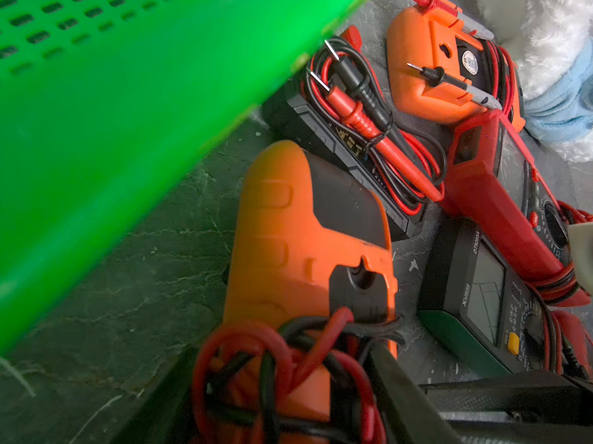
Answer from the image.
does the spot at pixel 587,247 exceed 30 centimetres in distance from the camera No
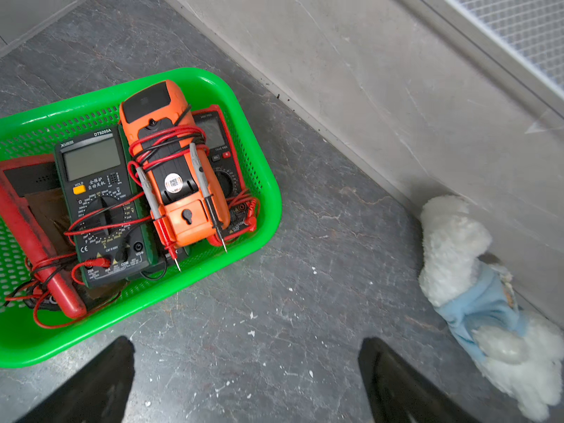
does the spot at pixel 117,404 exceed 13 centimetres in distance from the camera No
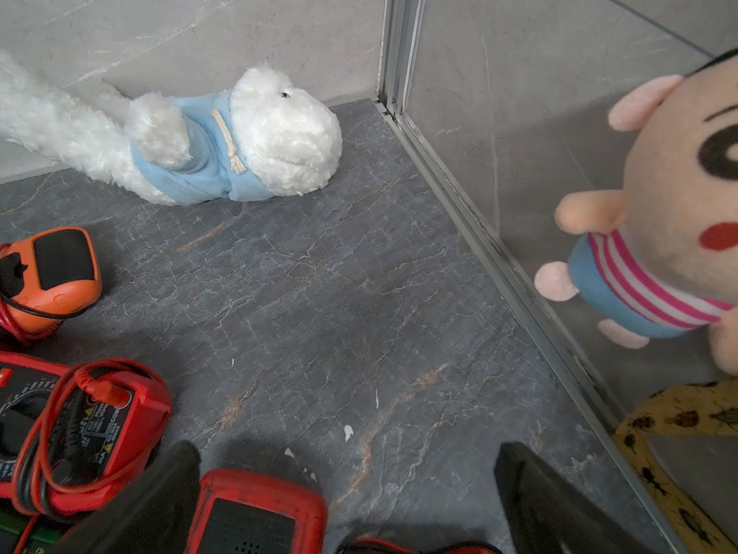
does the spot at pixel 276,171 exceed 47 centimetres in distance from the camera No
